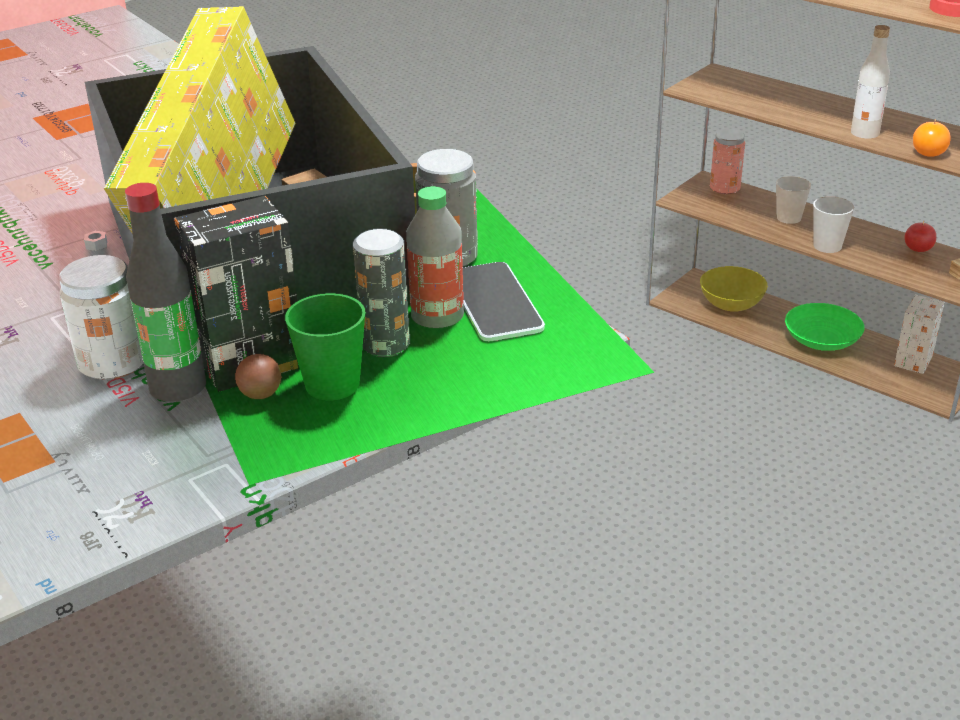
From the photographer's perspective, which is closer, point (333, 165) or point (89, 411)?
point (89, 411)

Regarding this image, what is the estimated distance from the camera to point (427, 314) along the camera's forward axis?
143.0cm

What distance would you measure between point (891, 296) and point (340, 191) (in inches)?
88.04

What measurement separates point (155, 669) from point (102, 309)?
1.152 meters

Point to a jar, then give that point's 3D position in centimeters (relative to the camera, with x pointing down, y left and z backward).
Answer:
(100,317), at (-4.4, 39.2, -131.7)

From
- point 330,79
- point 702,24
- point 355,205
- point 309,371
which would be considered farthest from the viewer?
point 702,24

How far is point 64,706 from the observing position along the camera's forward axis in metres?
2.210

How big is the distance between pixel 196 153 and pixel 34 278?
0.967 feet

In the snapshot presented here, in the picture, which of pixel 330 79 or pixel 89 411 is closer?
pixel 89 411

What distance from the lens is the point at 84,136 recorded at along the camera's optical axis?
1887 millimetres

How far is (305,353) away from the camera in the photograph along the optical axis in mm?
1291

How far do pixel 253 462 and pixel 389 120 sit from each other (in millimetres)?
3116

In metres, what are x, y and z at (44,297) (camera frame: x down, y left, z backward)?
(-0.074, 0.516, -1.510)

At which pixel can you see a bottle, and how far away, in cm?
[162,303], 126.5 cm

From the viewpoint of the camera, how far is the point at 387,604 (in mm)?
2397

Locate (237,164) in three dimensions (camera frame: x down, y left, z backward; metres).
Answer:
(-0.230, 0.285, -1.500)

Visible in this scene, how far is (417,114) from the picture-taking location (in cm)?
426.5

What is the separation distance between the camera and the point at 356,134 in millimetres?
1544

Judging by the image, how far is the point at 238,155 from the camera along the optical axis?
1.501m
